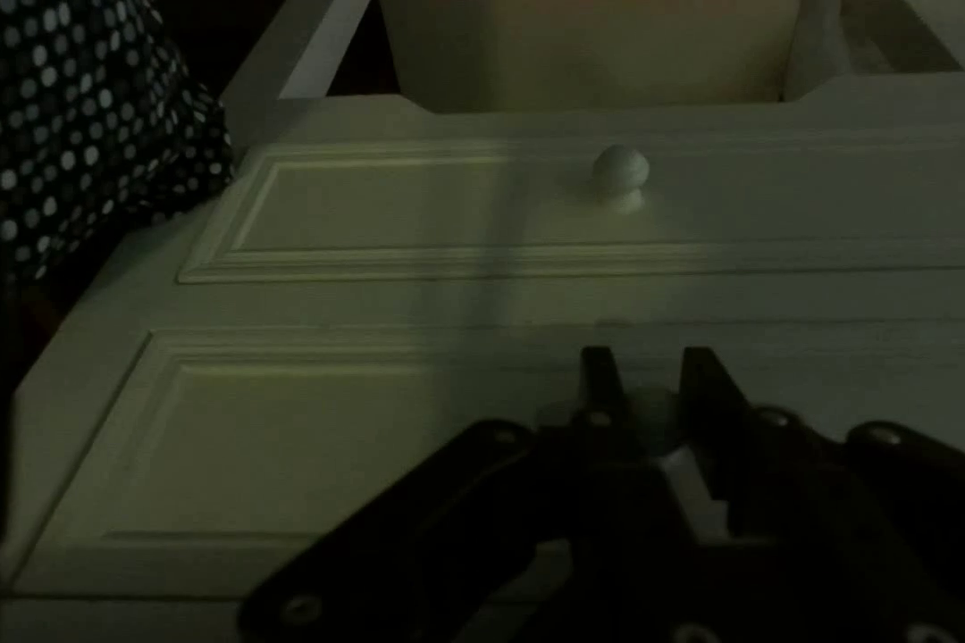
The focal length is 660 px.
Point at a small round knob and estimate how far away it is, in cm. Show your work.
Pixel: (623, 163)
Edges: (613, 205), (626, 146)
Apparent span = sqrt((626 - 613)**2 + (205 - 146)**2) = 60 px
Physical span ~ 2.0 cm
Distance from the camera = focal length * physical span / apparent span = 660 * 2.0 / 60 = 22.0 cm
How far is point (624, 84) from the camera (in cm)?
60.4
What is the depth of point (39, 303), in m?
0.21
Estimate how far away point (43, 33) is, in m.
0.16
